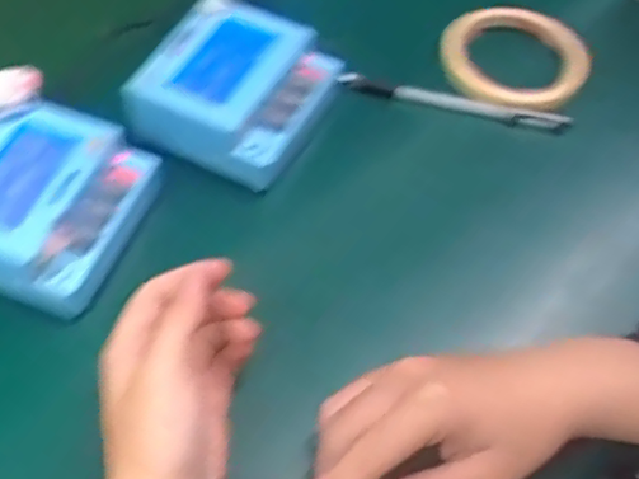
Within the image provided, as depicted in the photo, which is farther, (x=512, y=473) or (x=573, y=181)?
(x=573, y=181)

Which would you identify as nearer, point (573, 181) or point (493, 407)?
point (493, 407)

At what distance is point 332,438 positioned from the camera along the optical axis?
34.7 cm

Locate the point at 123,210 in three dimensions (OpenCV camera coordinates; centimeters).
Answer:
(-10.9, -1.6, 42.6)

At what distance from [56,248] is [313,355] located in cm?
26.6

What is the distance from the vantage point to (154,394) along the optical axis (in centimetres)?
33.0

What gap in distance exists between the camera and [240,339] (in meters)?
0.37

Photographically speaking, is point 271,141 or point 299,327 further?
point 299,327

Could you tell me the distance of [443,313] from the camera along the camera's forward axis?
0.60 m

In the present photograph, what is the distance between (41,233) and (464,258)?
30.8cm

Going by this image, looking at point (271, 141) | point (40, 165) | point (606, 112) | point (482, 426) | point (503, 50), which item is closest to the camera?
point (482, 426)

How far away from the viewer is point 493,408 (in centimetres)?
34.4

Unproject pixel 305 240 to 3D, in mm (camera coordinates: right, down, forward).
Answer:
(-11, 1, 586)

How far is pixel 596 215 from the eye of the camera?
0.54 metres

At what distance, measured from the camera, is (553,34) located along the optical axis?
1.886 ft

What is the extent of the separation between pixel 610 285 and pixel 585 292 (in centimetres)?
1.8

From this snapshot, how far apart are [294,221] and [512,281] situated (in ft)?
0.54

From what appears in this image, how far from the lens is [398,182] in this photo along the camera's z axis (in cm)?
55.5

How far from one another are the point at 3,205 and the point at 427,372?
23.6cm

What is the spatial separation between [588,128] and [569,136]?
0.041 ft

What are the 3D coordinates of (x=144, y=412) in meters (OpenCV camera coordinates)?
(-0.076, 0.075, 0.331)

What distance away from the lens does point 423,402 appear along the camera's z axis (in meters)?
0.33

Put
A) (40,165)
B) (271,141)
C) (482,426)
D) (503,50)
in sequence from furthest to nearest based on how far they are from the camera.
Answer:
(503,50)
(271,141)
(40,165)
(482,426)
